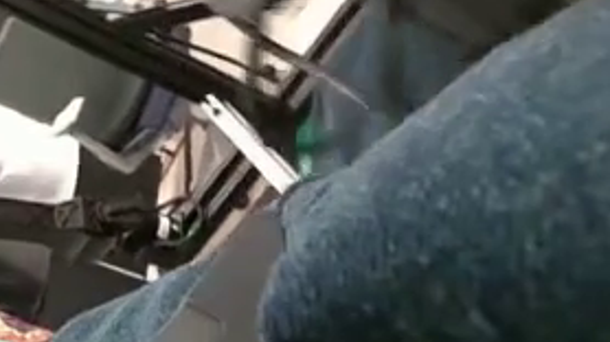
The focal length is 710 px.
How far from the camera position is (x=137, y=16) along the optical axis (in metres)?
0.708

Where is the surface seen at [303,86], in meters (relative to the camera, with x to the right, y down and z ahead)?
(-0.003, -0.097, 0.812)

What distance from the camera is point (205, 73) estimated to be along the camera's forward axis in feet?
2.464

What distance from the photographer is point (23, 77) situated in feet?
10.730

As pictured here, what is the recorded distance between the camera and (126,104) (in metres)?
3.188

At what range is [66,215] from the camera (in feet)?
2.808

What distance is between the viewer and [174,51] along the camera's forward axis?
739mm

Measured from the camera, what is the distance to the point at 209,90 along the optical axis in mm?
752

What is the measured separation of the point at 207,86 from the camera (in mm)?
751

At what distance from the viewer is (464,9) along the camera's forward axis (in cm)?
26.8

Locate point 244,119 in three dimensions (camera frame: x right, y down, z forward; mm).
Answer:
(-65, -55, 752)
